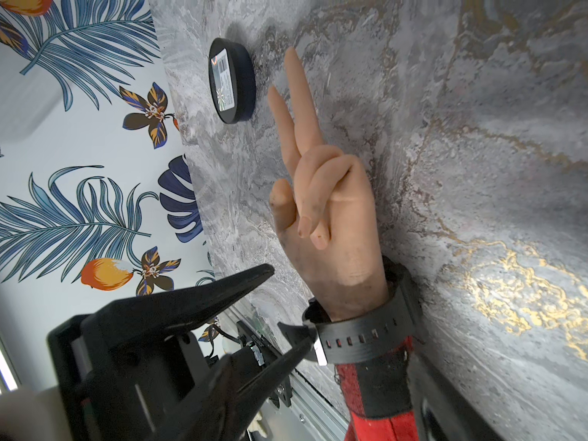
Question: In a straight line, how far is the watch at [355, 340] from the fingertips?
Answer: I'd put it at 2.5 inches.

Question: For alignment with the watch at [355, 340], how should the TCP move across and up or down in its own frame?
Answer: You'd move 0.7 inches to the right and 1.5 inches down.

